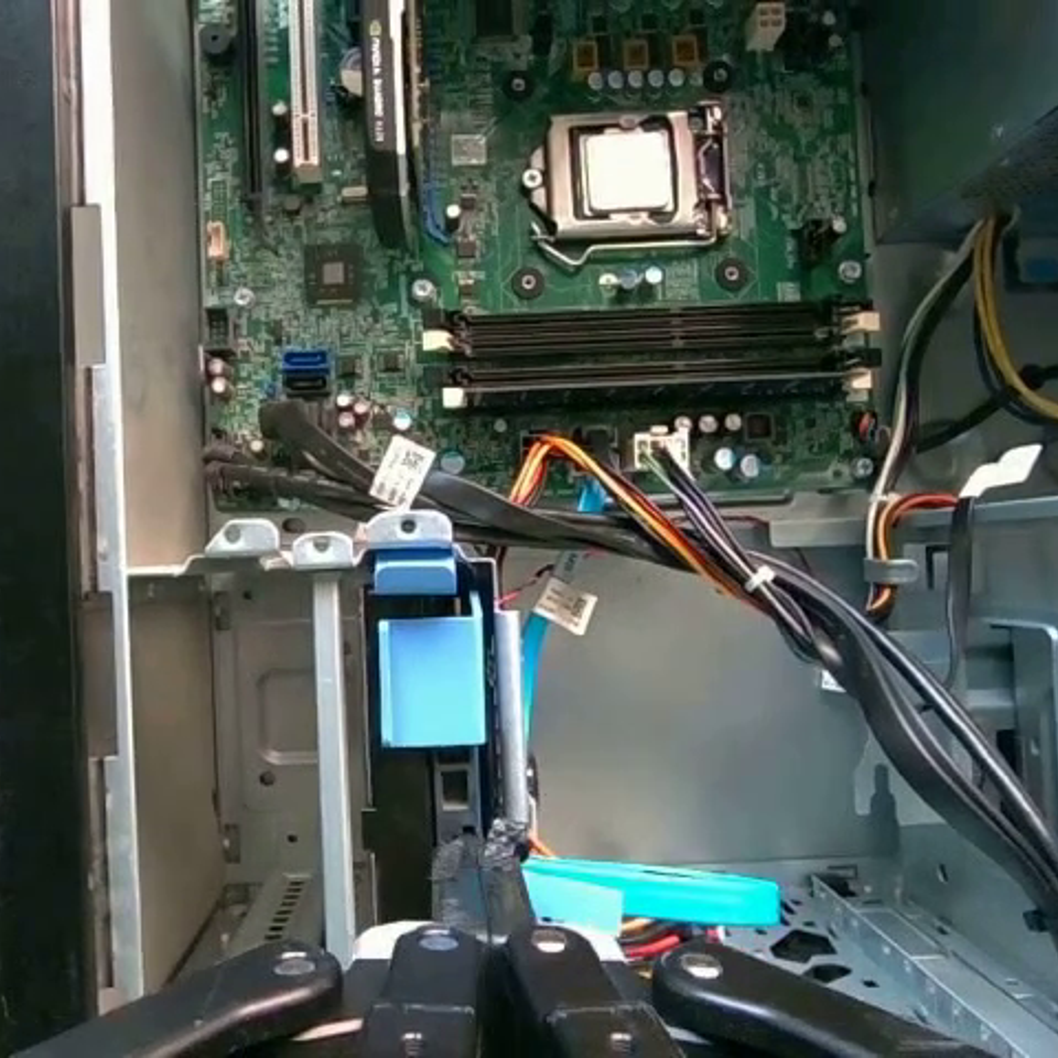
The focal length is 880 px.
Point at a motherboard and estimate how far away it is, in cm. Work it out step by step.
Location: (503, 221)
Edges: (203, 250), (865, 250)
Size in pixels = 865 − 203 = 662 px
True size ≈ 24.4 cm
Distance from the camera = focal length × true size / size in pixels = 880 × 24.4 / 662 = 32.4 cm
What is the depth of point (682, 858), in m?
0.333
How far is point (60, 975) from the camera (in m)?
0.159
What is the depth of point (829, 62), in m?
0.321
